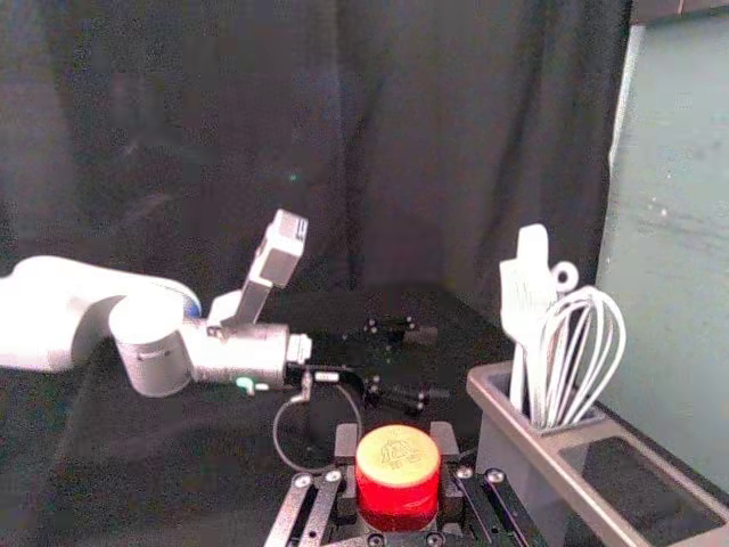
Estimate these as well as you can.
farthest of the spot at [306, 51] and the red cap at [398, 471]	spot at [306, 51]
the spot at [582, 512] distance from viewpoint (m)	0.218
camera range to the spot at [587, 27] (m)	0.748
camera-nearest of the spot at [165, 421] and the spot at [579, 172]	spot at [165, 421]
camera-to-spot at [240, 108] distance (m)	0.704
camera range to the spot at [650, 86] (m)	0.742
real distance the red cap at [398, 471] to the spot at [306, 51] (m)	0.698
